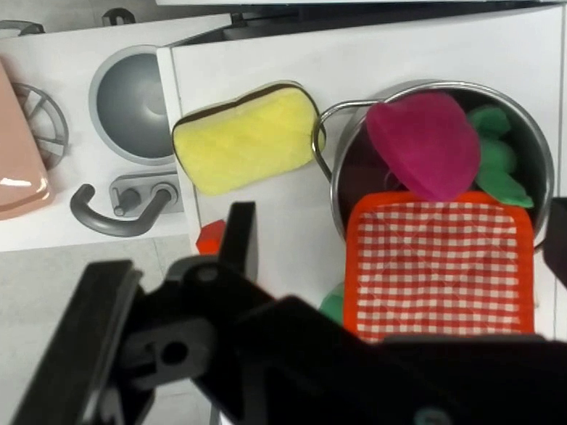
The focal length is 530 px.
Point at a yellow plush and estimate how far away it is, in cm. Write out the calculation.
Location: (242, 139)
Edge pixels: (180, 163), (318, 114)
Size in pixels = √((318 − 180)² + (163 − 114)²) = 146 px
Actual size ≈ 8.3 cm
Depth = focal length × actual size ÷ size in pixels = 530 × 8.3 ÷ 146 = 30.1 cm
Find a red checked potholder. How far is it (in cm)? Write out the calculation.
Location: (439, 273)
Edge pixels: (346, 266), (532, 266)
Size in pixels = 532 − 346 = 186 px
Actual size ≈ 10.1 cm
Depth = focal length × actual size ÷ size in pixels = 530 × 10.1 ÷ 186 = 28.8 cm
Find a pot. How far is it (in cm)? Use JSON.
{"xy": [358, 175], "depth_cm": 31.0}
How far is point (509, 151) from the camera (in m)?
0.306
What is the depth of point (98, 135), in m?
0.737
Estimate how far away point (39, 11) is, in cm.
112.1
